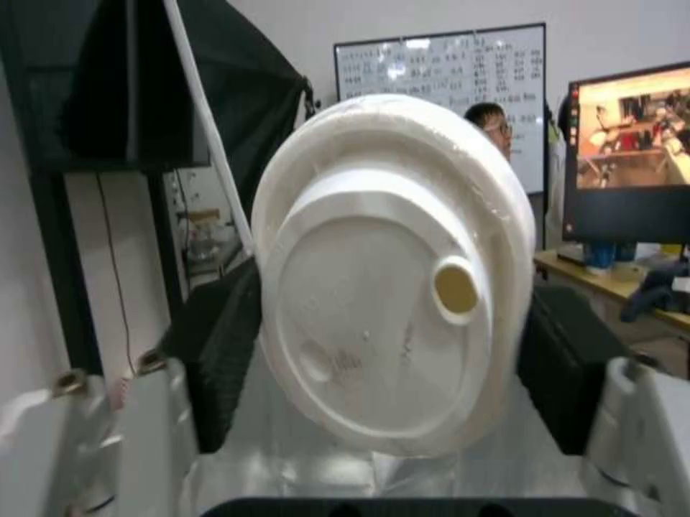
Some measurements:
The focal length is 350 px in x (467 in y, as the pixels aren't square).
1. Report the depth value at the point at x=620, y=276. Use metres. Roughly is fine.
1.1 m.
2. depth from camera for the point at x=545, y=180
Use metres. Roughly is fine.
2.5 m.
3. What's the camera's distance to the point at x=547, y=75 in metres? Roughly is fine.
2.5 m.
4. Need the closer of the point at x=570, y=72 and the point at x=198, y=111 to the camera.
The point at x=198, y=111.
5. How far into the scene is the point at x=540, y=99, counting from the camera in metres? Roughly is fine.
2.4 m.
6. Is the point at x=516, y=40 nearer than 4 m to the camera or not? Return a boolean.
True
